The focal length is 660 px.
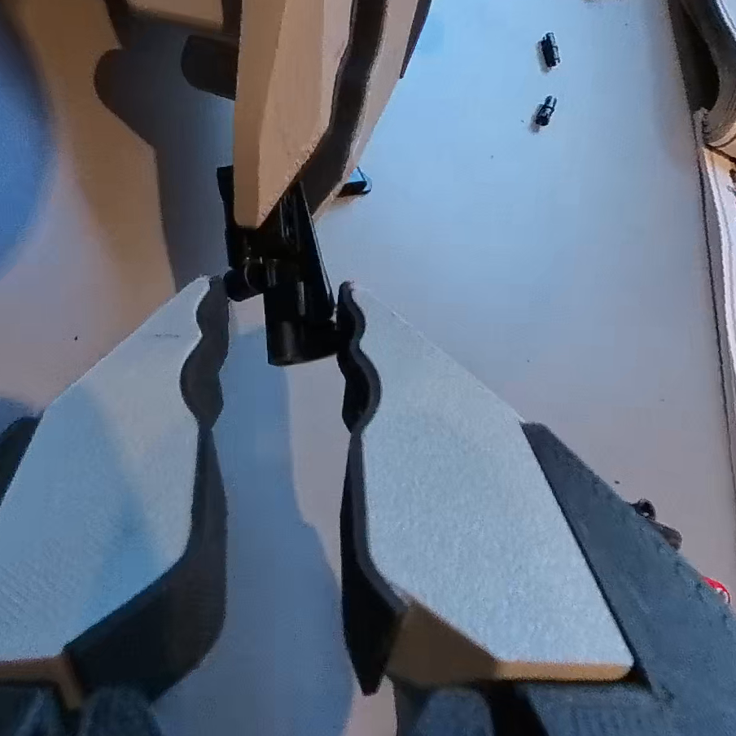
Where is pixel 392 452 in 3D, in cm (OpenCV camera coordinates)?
(0.3, 1.1, 9.1)

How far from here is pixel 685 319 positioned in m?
0.31

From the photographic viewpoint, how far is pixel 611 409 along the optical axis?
10.38 inches

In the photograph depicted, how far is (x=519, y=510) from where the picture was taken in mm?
84

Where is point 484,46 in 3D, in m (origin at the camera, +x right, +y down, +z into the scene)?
(0.049, -0.144, 0.298)

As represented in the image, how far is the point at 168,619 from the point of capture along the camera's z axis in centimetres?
6.7

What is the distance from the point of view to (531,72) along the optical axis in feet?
1.02

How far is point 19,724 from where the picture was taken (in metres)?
0.06

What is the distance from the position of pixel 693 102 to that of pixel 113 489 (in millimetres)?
393

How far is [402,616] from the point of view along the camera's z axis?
7.0cm

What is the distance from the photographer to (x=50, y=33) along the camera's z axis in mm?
187

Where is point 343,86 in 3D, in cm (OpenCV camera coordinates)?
(-0.7, -6.7, 15.5)

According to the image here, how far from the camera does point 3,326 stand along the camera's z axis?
15.5cm
